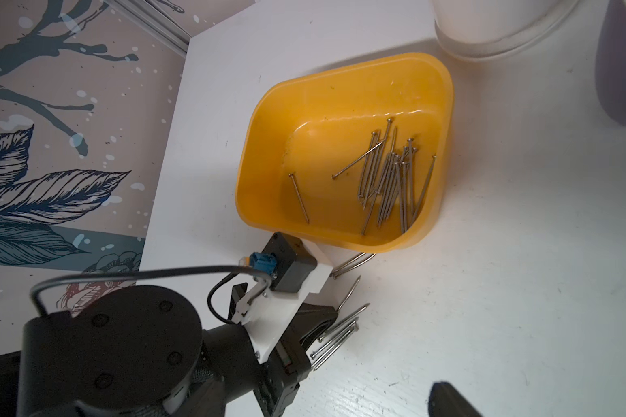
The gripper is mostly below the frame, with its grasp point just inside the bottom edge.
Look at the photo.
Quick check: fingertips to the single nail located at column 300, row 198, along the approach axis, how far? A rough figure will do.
0.28 meters

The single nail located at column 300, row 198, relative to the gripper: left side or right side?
left

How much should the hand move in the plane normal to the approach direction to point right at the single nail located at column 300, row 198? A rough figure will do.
left by 0.04 meters, down by 0.03 meters

